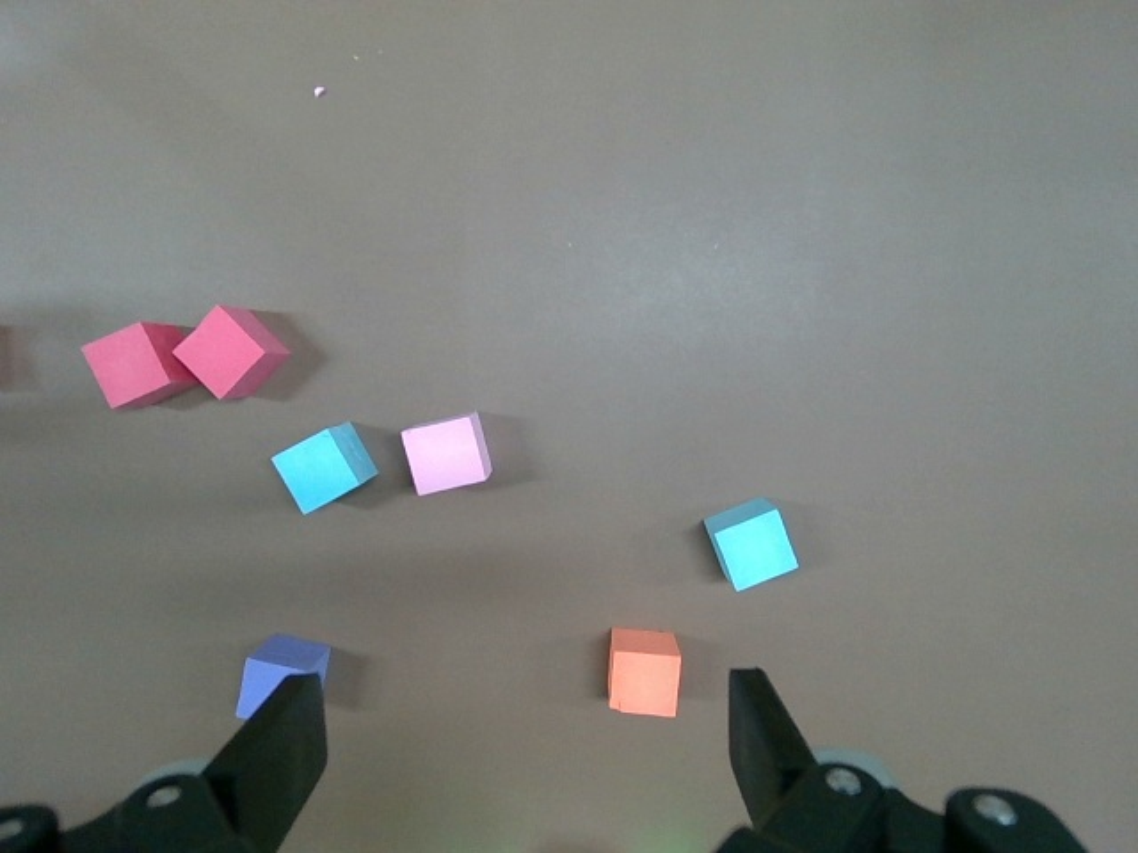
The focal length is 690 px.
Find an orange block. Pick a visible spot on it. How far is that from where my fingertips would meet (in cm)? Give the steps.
Where the fingertips would meet: at (527, 679), depth: about 16.4 cm
Orange block: at (644, 672), depth: about 63.0 cm
Ahead = object depth - fingertip depth = 63.0 - 16.4 = 46.6 cm
Right of the fingertips: about 7.6 cm
Down from the fingertips: about 16.4 cm
Total distance = sqrt(ahead^2 + right^2 + down^2) = sqrt(46.6^2 + 7.6^2 + 16.4^2) = 50.0 cm
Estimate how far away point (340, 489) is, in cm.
61.1
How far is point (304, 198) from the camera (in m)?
0.645
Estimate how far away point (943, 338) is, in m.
0.652
